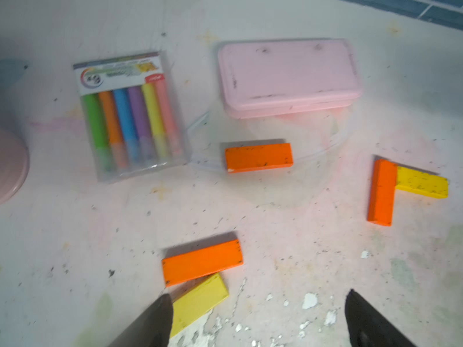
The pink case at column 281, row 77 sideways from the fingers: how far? 2.9 cm to the right.
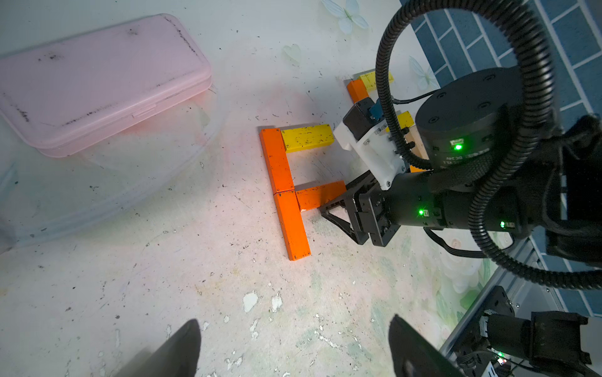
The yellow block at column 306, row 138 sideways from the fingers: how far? 1.9 cm to the right.
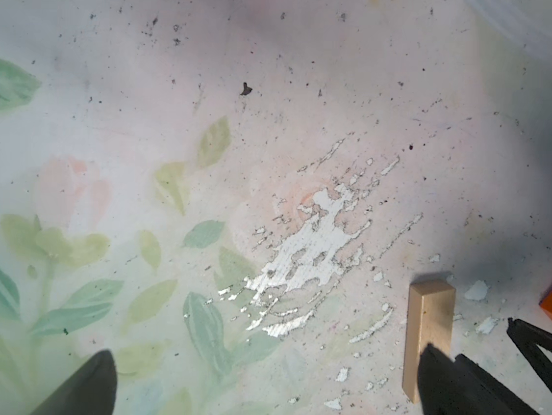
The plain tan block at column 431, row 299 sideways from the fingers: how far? 12.3 cm to the right.
